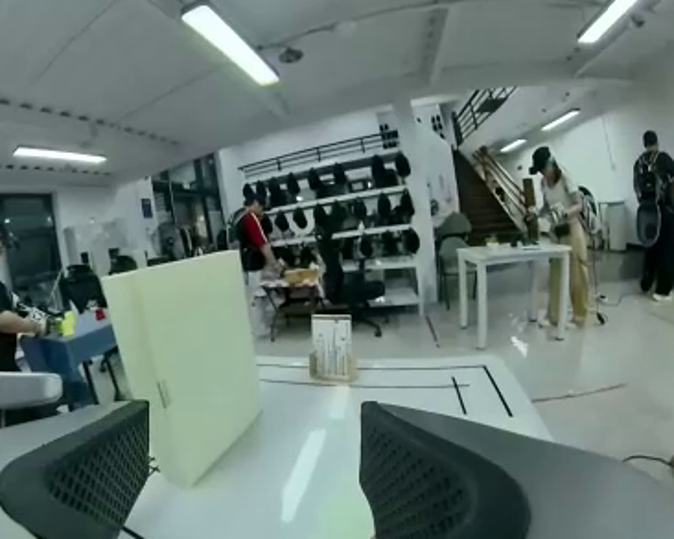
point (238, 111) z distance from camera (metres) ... 3.35
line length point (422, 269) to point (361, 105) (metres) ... 2.25
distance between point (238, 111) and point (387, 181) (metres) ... 2.22
